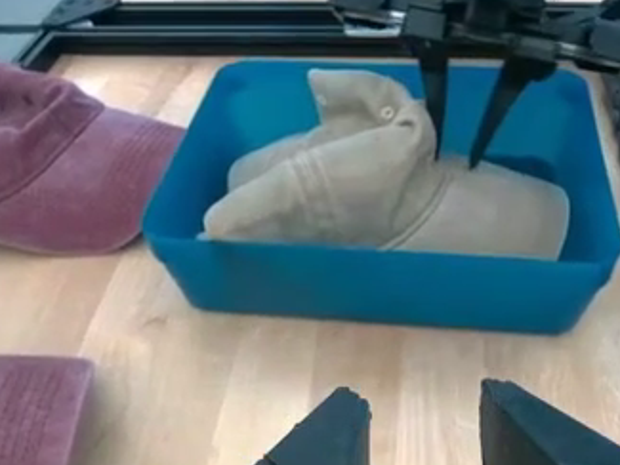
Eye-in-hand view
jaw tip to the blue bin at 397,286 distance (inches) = 8.7
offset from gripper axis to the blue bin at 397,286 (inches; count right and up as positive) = 0.3, -2.2
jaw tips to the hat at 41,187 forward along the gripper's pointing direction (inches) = 11.5
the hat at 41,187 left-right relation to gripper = left
